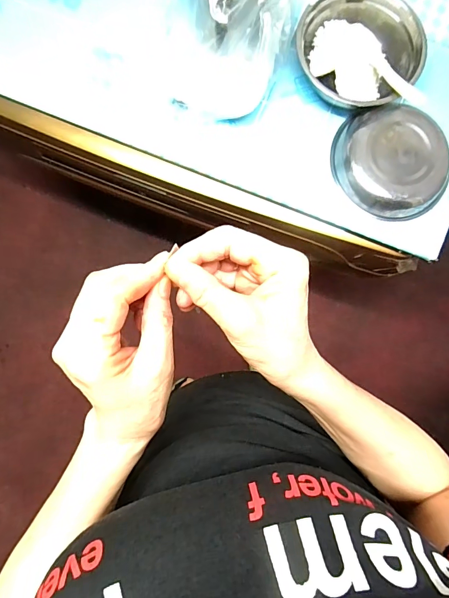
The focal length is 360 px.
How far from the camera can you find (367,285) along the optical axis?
131.2 centimetres

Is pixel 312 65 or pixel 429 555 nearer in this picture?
pixel 429 555

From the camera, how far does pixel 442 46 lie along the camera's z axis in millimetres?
597

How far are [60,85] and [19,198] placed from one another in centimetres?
89.9

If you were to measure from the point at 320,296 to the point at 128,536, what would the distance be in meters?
1.199

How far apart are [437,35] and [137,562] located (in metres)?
0.796

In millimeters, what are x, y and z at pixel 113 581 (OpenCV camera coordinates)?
(-56, 142, 176)

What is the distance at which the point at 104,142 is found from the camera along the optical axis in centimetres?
61.4

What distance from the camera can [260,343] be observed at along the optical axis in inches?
8.81

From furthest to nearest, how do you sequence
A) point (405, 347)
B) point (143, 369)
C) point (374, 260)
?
1. point (405, 347)
2. point (374, 260)
3. point (143, 369)

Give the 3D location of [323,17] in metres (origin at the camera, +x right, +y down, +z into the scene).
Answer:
(0.149, -0.422, 0.567)

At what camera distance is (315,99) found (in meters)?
0.581

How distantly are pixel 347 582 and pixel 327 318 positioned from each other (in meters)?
1.203

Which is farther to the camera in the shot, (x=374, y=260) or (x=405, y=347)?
(x=405, y=347)

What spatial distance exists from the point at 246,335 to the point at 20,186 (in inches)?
55.09

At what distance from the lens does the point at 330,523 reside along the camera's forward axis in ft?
0.590

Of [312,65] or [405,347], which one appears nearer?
[312,65]

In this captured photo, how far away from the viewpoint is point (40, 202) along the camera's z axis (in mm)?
1344

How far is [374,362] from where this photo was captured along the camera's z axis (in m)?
1.318

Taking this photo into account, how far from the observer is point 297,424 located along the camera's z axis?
1.206 ft

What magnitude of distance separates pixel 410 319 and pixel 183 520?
1.323 m

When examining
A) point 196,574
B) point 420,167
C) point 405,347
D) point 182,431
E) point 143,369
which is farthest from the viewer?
point 405,347

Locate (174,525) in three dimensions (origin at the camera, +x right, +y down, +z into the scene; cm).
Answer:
(-2.7, 12.3, 19.1)
